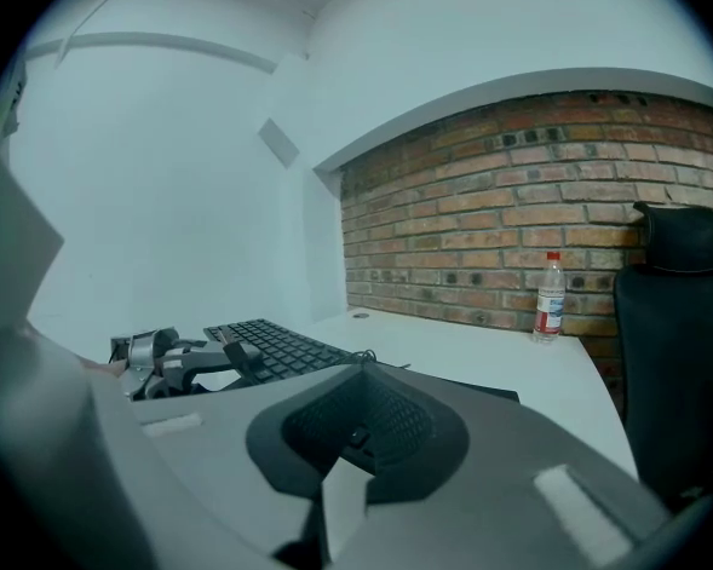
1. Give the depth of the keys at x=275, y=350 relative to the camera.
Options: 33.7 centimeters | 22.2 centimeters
22.2 centimeters
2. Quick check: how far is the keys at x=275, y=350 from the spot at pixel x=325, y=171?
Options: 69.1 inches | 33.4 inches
33.4 inches
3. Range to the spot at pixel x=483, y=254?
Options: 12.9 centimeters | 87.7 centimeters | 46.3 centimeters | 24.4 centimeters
46.3 centimeters
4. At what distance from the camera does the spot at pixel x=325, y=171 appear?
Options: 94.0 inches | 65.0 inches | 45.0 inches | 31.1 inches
31.1 inches
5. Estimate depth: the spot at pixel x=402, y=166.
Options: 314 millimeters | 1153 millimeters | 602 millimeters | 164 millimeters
602 millimeters
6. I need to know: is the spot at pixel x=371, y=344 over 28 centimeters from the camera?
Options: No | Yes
Yes
